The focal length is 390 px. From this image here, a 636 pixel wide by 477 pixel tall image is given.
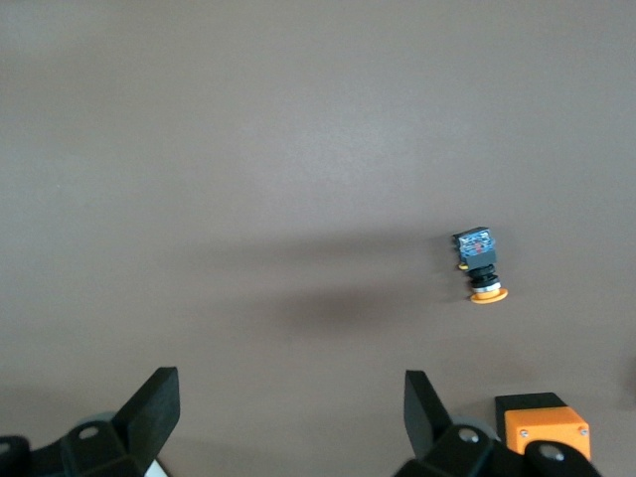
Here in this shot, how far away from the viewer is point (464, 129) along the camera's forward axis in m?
0.42

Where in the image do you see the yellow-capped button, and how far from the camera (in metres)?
(480, 262), 0.415 metres

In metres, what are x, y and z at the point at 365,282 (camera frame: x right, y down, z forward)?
(0.053, 0.050, 0.454)

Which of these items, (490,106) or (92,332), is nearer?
(490,106)

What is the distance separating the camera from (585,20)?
1.319ft

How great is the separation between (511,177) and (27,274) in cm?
60.0

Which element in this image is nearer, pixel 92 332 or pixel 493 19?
pixel 493 19

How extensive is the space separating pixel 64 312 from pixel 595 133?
66.6 centimetres

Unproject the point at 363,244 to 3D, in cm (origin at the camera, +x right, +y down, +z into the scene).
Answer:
(5.0, 0.6, 44.9)

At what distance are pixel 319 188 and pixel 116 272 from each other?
27.3 centimetres

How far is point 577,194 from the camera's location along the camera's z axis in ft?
1.39

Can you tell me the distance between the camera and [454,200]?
43.5 centimetres

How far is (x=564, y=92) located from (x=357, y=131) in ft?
0.75

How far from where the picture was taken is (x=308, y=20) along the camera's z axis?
42.2 cm

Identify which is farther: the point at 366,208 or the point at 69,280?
the point at 69,280

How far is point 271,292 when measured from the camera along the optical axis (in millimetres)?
464

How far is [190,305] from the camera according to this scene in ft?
1.55

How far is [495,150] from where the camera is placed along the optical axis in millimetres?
425
